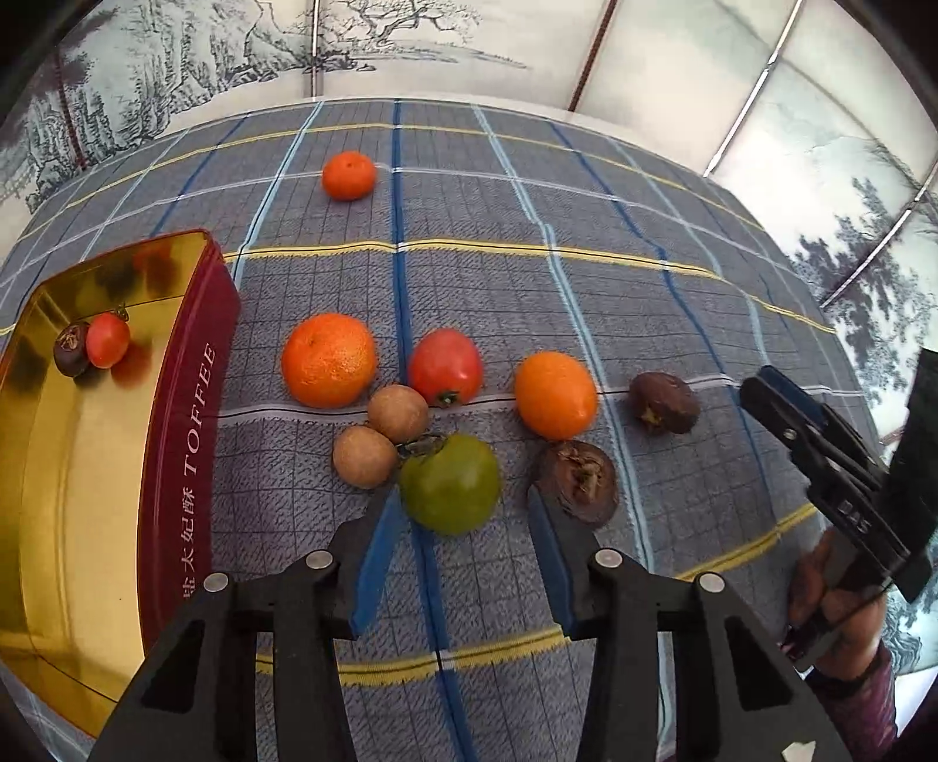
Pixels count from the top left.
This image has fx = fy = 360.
If a waterline drawn on the image rose steadily from its bottom edge, which of the red tomato at (446, 367) or the lone orange at (348, 174) would it reach first?
the red tomato
Relative to the green fruit at (452, 484), does the lone orange at (348, 174) belong to the background or the foreground of the shot?
the background
